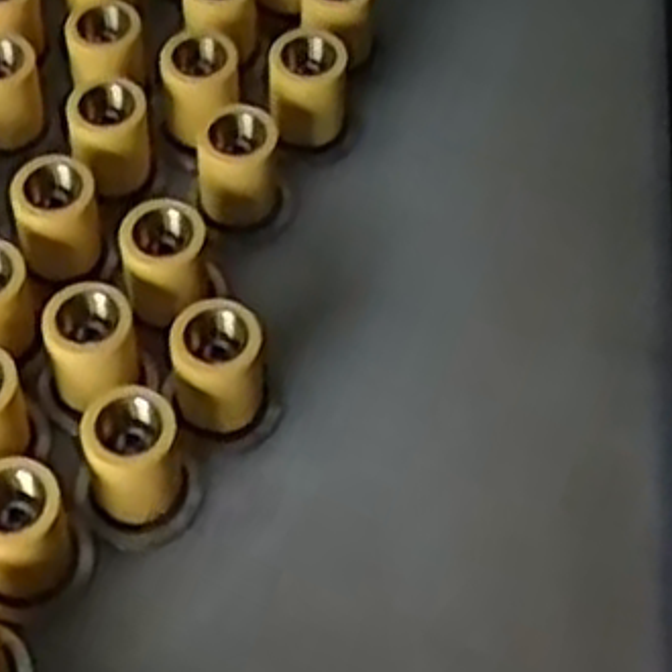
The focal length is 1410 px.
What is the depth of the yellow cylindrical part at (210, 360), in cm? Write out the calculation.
Opposite edges: (217, 298), (217, 437)
Physical size ~ 3.4 cm
Apparent size = 437 - 298 = 139 px
Depth = focal length * physical size / apparent size = 1410 * 3.4 / 139 = 34.5 cm
